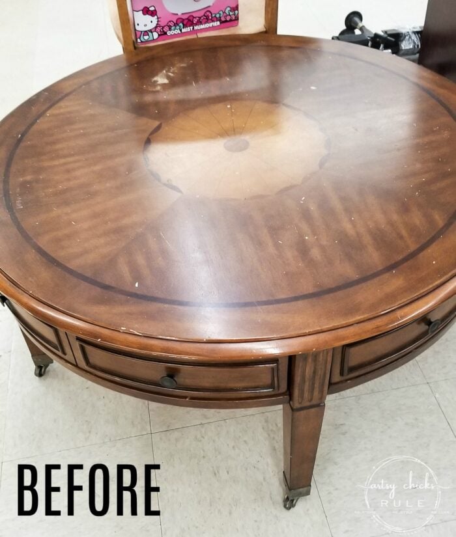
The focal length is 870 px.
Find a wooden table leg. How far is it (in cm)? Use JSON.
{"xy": [304, 422], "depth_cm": 152.1}
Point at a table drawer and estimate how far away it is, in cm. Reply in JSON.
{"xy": [182, 373], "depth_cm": 143.0}
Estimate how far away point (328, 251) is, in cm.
143.9
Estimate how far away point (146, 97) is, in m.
1.794
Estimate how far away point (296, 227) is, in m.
1.485
